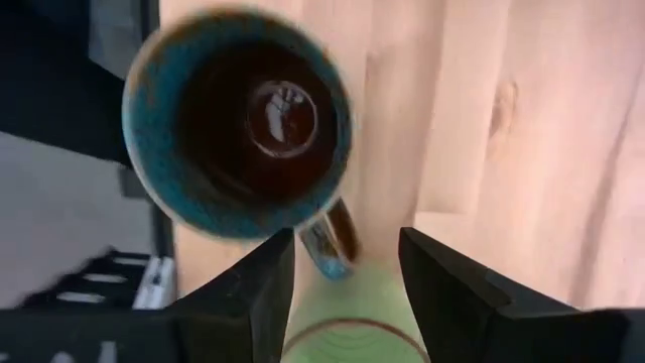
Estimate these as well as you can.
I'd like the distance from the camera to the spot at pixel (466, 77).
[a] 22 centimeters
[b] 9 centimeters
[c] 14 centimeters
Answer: a
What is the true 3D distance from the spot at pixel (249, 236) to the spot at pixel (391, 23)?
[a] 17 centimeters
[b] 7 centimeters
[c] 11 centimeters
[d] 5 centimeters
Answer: a
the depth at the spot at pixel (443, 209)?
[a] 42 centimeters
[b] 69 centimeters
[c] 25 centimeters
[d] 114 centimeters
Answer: c
